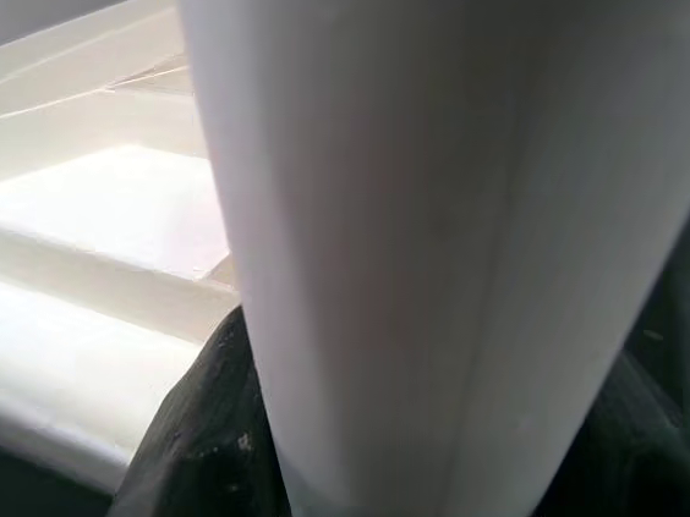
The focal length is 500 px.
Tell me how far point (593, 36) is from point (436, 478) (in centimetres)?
4.7

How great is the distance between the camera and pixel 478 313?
0.054 m

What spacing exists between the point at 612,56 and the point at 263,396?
53 mm

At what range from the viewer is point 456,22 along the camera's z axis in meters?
0.040

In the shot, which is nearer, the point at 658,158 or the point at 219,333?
the point at 658,158

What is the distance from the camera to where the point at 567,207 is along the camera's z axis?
48 mm

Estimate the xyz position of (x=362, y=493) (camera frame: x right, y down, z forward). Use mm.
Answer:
(2, 28, 58)

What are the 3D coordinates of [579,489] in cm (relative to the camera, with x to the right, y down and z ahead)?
(2.9, 2.8, 6.1)

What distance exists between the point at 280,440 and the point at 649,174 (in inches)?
2.03

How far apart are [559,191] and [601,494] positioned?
0.038 metres

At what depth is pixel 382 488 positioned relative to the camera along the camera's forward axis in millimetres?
57

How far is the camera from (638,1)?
0.039m

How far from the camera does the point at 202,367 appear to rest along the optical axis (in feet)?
0.217

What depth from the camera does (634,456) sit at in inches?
2.23

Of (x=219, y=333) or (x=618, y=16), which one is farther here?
(x=219, y=333)

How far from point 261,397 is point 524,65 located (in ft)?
0.158

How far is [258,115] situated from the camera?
4.9cm

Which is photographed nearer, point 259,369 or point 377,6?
point 377,6

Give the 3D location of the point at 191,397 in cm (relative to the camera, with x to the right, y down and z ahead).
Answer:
(-1.9, 1.8, 6.3)

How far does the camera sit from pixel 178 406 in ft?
0.205
